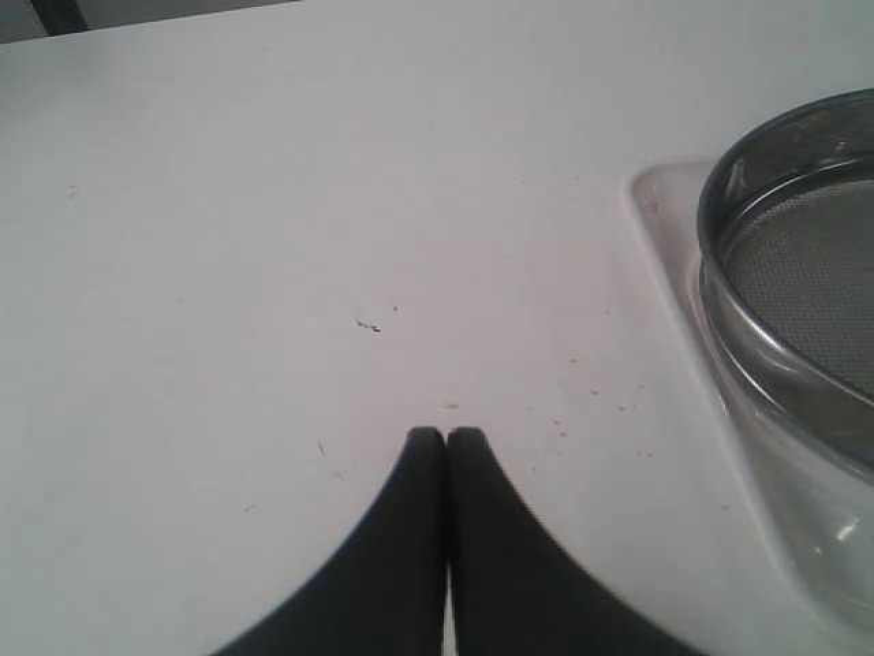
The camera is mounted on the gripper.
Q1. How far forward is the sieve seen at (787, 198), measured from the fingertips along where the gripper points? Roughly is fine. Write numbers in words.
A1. twenty-three centimetres

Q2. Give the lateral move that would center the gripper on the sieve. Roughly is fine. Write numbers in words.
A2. right: seventeen centimetres

